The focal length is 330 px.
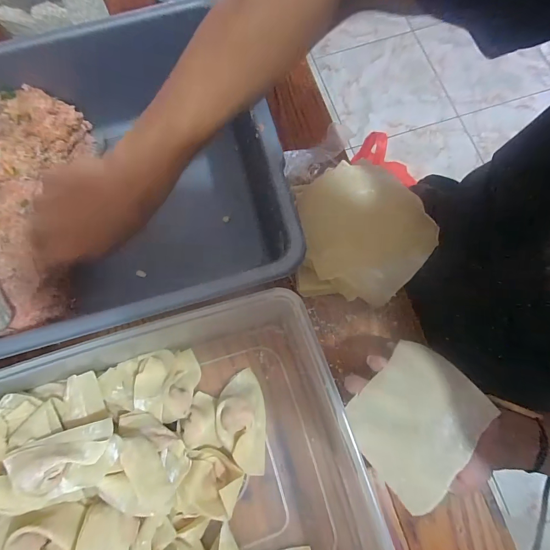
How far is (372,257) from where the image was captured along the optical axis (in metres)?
0.331

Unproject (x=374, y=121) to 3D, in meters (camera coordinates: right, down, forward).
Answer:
(0.353, -0.546, 1.181)

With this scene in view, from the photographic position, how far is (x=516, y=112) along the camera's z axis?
1106mm

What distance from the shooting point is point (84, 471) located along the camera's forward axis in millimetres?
260

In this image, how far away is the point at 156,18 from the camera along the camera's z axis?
33.6cm

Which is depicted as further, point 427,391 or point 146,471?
point 427,391

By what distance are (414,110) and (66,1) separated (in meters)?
1.100

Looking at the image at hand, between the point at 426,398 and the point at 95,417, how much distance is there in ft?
0.992

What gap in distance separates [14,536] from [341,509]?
0.278m

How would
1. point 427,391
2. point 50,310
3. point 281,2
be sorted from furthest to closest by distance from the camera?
1. point 50,310
2. point 427,391
3. point 281,2

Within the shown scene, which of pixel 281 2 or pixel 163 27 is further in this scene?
pixel 163 27

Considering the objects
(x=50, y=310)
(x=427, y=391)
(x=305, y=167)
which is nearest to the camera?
(x=427, y=391)

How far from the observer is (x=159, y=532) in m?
0.286

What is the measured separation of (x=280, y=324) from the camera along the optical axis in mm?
379

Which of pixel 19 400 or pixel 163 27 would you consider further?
pixel 163 27

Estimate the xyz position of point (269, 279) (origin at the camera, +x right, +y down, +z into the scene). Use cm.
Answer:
(-0.5, 0.3, 27.0)

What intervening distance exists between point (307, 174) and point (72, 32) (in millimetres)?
280

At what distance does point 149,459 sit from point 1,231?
0.831 ft

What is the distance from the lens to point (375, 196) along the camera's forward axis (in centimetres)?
34.8

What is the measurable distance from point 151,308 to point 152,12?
30.0 cm

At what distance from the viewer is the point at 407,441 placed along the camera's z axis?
0.951 feet

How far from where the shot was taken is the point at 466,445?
0.981ft

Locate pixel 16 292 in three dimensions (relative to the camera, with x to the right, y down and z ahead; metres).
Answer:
(-0.249, 0.017, 0.322)
